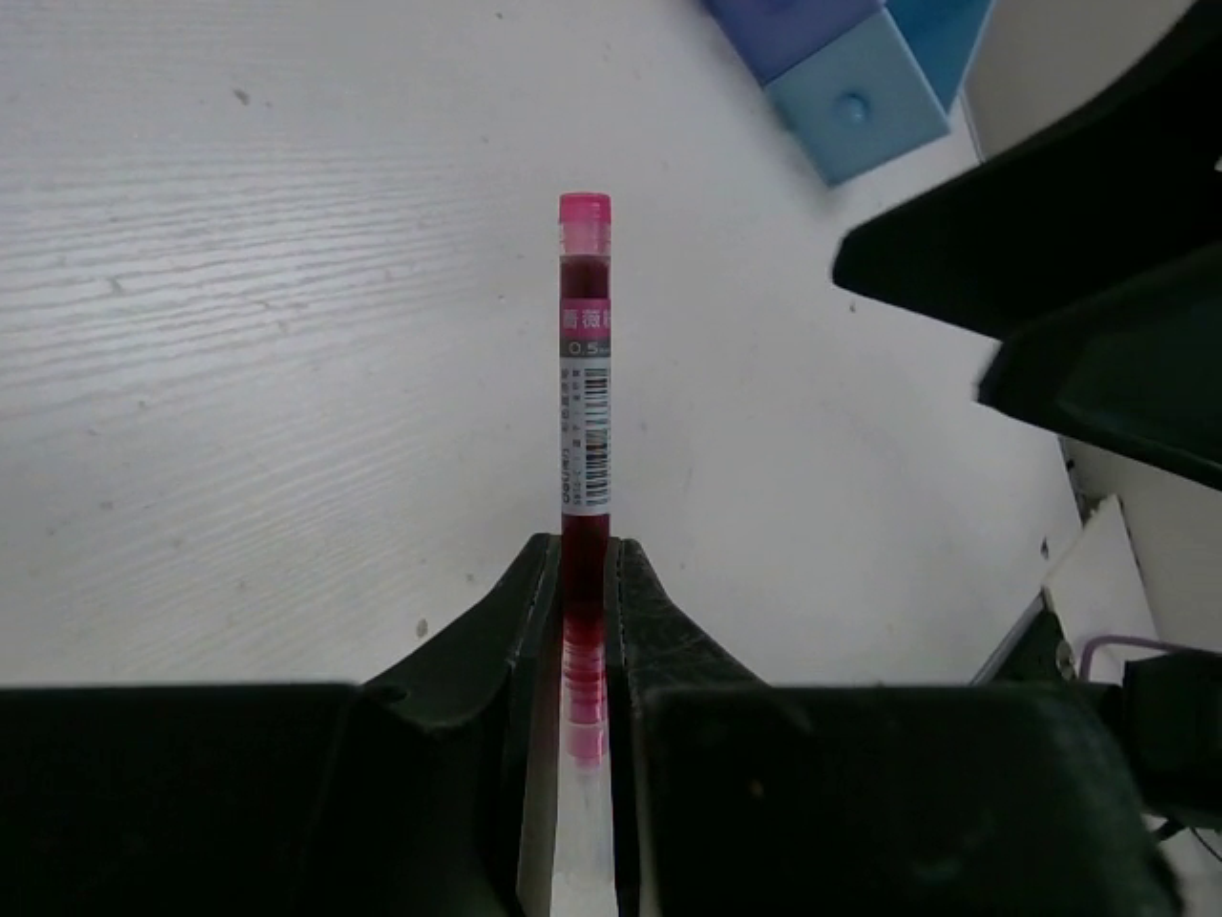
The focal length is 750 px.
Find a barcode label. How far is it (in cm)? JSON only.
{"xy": [587, 373], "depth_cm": 13.6}
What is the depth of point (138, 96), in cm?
21.5
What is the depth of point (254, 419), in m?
0.225
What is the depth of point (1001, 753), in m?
0.032
